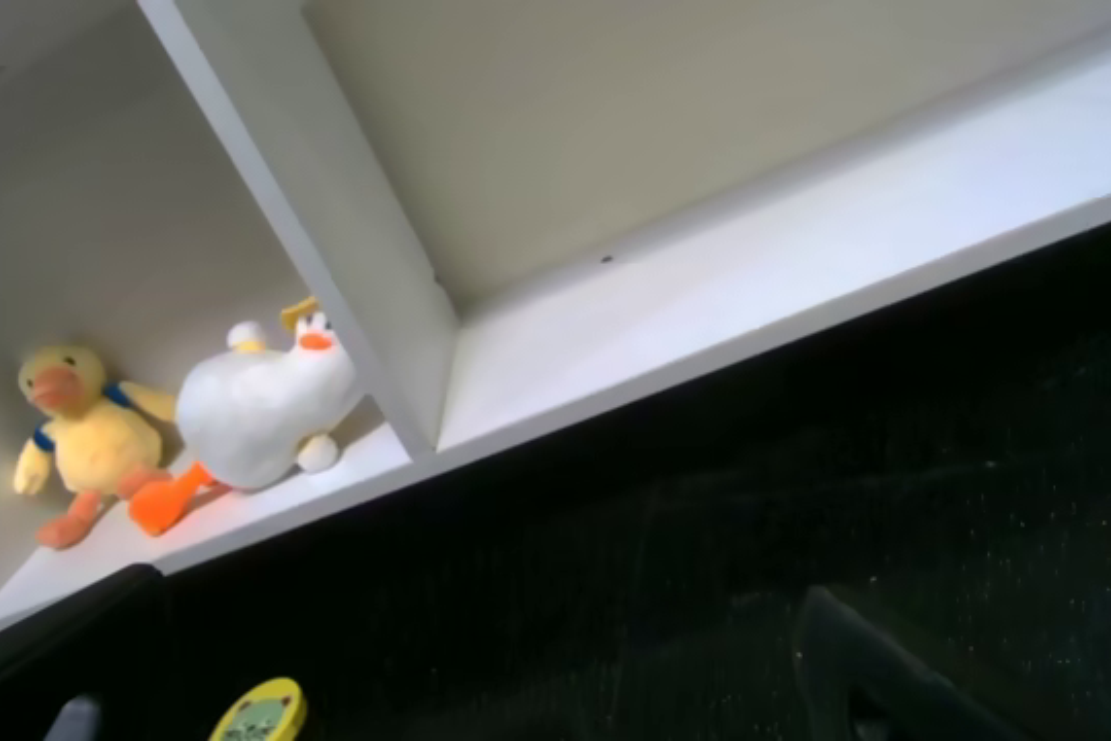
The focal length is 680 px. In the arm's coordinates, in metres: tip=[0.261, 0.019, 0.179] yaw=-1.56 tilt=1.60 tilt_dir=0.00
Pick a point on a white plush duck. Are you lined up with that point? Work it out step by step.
White plush duck: pixel (260, 412)
Spot straight below the gripper: below the image
Error right in the image ≈ -0.156 m
Error up in the image ≈ 0.225 m
Image right, in the arm's axes = (cos(yaw), sin(yaw)) = (cos(-1.56), sin(-1.56)) = (0.011, -1.000)
Image up, in the arm's axes = (-sin(yaw), cos(yaw)) = (1.000, 0.011)
Move = error right × image right + error up × image up = -0.156 × (0.011, -1.000) + 0.225 × (1.000, 0.011) = (0.223, 0.158) m
Target = tip + move = (0.261, 0.019) + (0.223, 0.158) = (0.484, 0.177) m
Distance to move = √(0.223² + 0.158²) = 0.273 m
Lined up (within 0.02 m)? 0.273 ≥ 0.02, so no
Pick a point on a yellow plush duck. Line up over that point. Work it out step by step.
Yellow plush duck: pixel (81, 445)
Spot straight below the gripper: below the image
Error right in the image ≈ -0.321 m
Error up in the image ≈ 0.294 m
Image right, in the arm's axes = (cos(yaw), sin(yaw)) = (cos(-1.56), sin(-1.56)) = (0.011, -1.000)
Image up, in the arm's axes = (-sin(yaw), cos(yaw)) = (1.000, 0.011)
Move = error right × image right + error up × image up = -0.321 × (0.011, -1.000) + 0.294 × (1.000, 0.011) = (0.290, 0.324) m
Target = tip + move = (0.261, 0.019) + (0.290, 0.324) = (0.551, 0.343) m
Distance to move = √(0.290² + 0.324²) = 0.435 m
Lined up before the move (within 0.02 m)? 0.435 ≥ 0.02, so no
